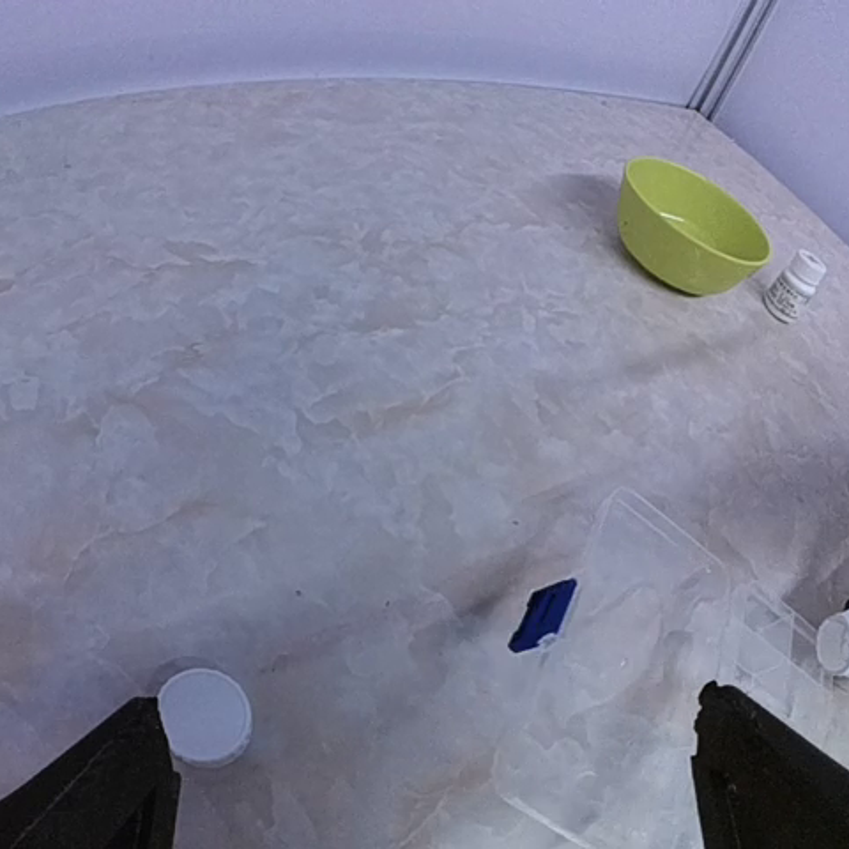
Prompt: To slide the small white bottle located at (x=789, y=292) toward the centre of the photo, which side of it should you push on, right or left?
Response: Right

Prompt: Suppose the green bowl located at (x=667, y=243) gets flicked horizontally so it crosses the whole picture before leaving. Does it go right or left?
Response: Left

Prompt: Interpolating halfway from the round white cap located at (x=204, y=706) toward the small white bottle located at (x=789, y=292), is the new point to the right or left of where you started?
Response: Right

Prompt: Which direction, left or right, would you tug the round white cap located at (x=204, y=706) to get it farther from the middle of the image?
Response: Left

